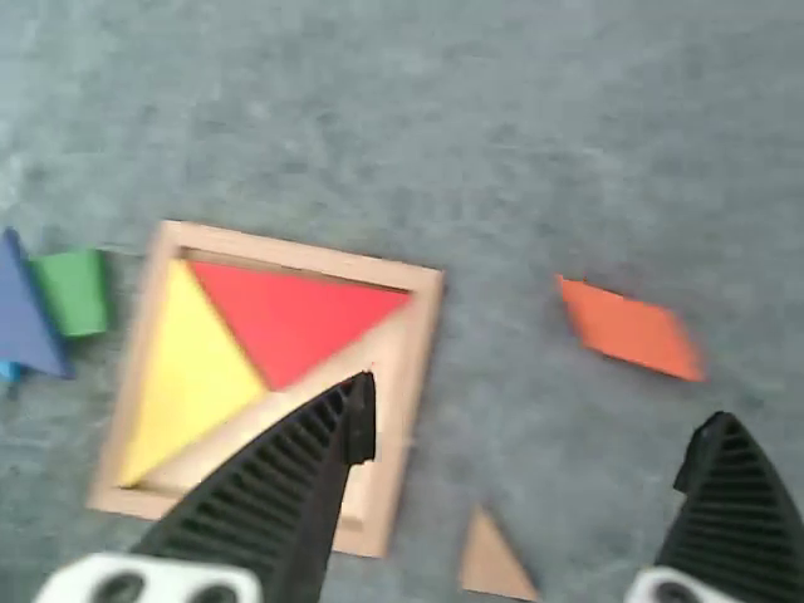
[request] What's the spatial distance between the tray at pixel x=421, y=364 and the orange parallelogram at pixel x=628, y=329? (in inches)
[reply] 3.6in
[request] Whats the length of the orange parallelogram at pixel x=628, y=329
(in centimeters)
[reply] 6.2cm
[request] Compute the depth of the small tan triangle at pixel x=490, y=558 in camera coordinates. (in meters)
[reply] 0.243m
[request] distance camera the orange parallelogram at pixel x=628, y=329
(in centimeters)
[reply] 24.7cm
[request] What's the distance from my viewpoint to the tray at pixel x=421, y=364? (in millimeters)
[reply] 248mm
